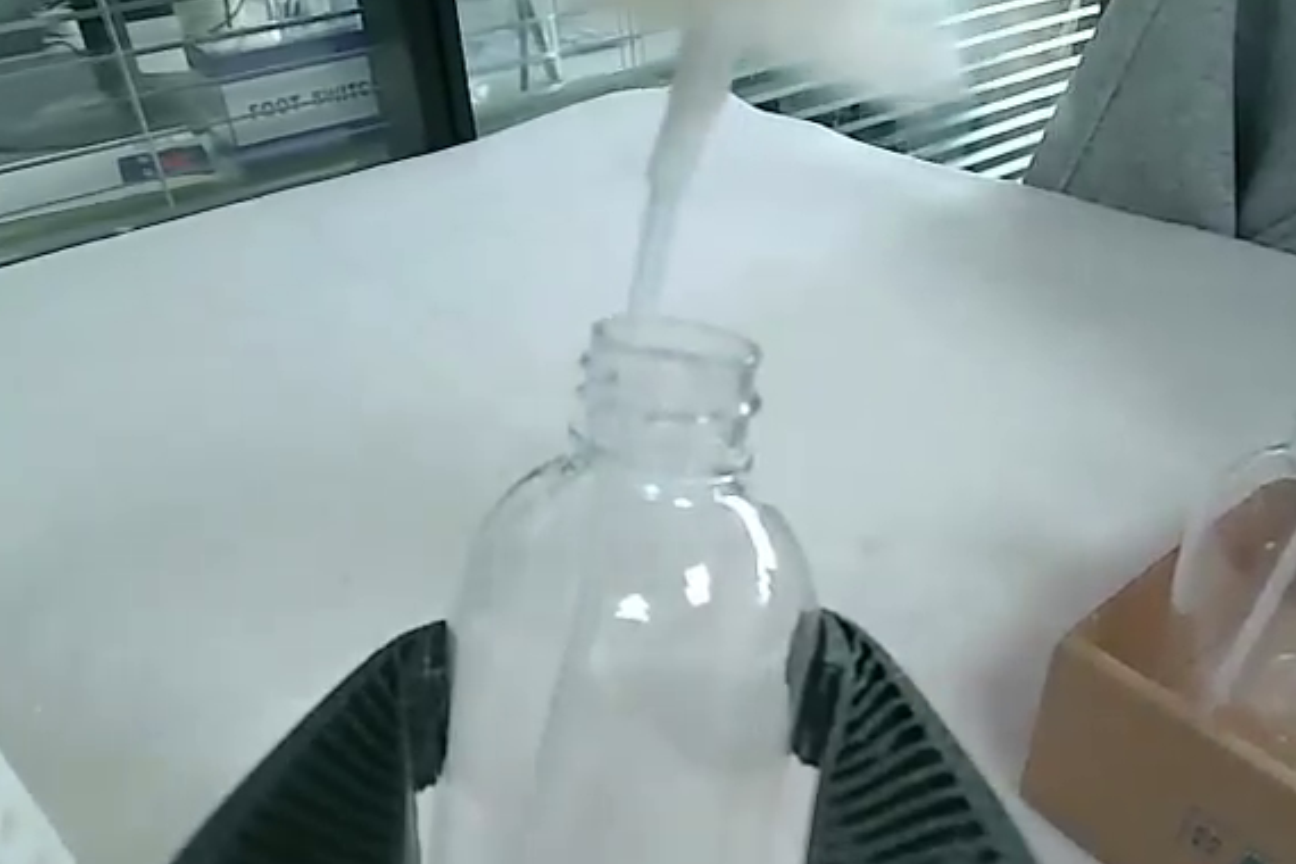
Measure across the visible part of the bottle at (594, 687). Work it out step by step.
Physical size ~ 4.4 cm
Endpoints: (454, 674), (792, 706)
Apparent size = sqrt((792 - 454)**2 + (706 - 674)**2) = 340 px
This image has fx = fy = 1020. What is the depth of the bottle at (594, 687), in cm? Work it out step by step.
Distance = focal length * physical size / apparent size = 1020 * 4.4 / 340 = 13.2 cm
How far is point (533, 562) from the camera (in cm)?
13.2
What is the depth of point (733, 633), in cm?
13.2
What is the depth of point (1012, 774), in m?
0.250
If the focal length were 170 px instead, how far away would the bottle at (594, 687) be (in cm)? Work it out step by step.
Distance = focal length * physical size / apparent size = 170 * 4.4 / 340 = 2.2 cm
